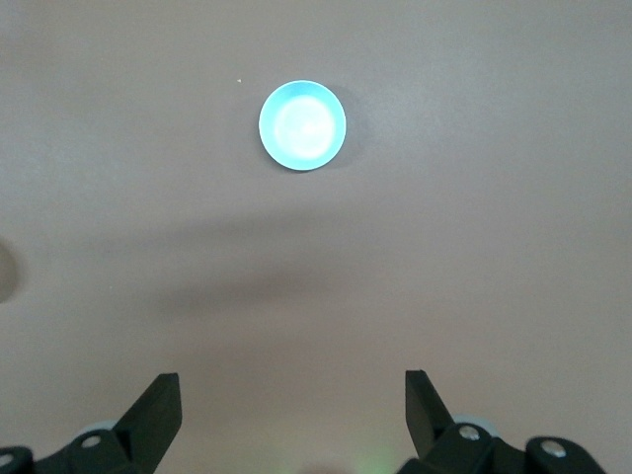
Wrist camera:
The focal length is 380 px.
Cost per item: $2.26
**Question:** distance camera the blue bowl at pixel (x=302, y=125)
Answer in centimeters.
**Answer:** 56.5 centimetres

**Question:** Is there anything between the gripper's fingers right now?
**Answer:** No, the black fingers are open and don't appear to be holding anything.

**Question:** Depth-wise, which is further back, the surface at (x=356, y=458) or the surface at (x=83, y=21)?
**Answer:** the surface at (x=356, y=458)

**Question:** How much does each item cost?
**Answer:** Each item costs $2.26.

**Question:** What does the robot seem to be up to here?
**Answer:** It may be approaching the round object on the surface, but the task isn't clear from this one photo.

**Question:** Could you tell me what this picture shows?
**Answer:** It shows a small, light blue, round bowl-like object on a plain greyish surface, with two black gripper fingers at the bottom edge.

